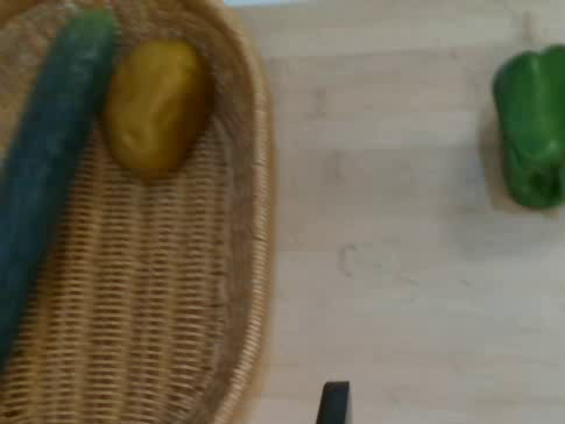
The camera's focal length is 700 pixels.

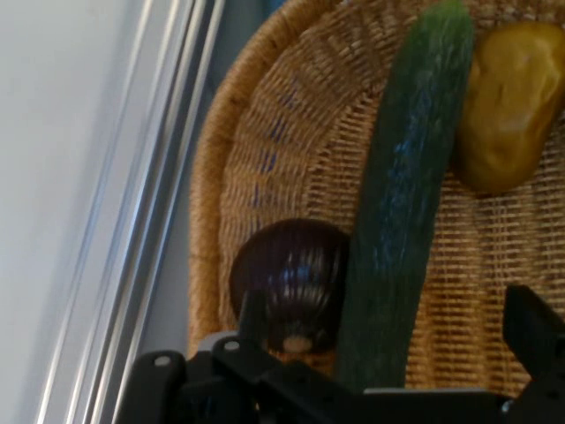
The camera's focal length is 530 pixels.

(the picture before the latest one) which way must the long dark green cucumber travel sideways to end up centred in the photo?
Right.
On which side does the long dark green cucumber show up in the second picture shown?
Right.
